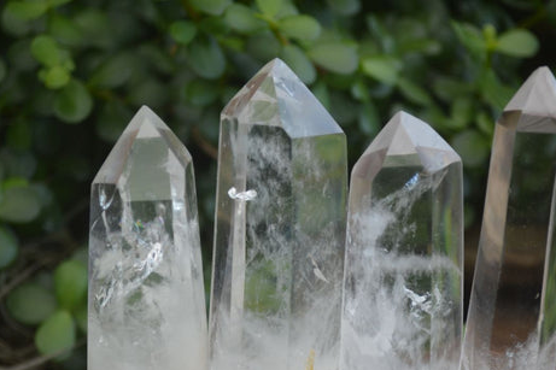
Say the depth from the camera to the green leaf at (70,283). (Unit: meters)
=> I'd estimate 0.416 meters.
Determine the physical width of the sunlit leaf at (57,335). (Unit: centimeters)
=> Looks like 1.3 centimeters.
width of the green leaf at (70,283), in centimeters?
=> 1.1 centimeters wide.
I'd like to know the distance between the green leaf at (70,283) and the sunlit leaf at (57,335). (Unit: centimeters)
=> 1.8 centimeters
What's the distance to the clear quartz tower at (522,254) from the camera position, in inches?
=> I'd estimate 13.8 inches.
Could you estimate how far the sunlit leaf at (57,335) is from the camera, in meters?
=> Around 0.409 meters.
